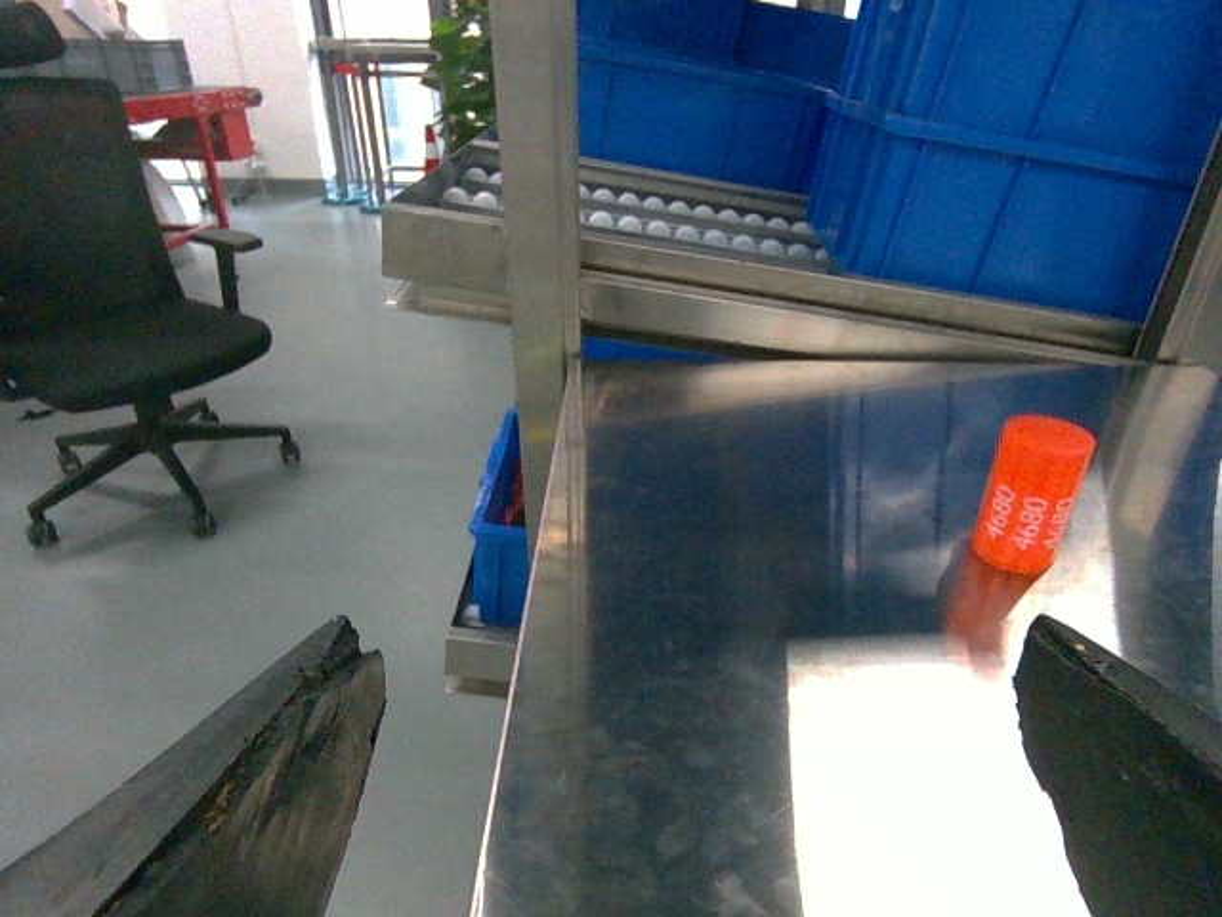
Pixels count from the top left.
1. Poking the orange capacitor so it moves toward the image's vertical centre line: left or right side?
right
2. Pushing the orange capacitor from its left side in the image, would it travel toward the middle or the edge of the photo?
the edge
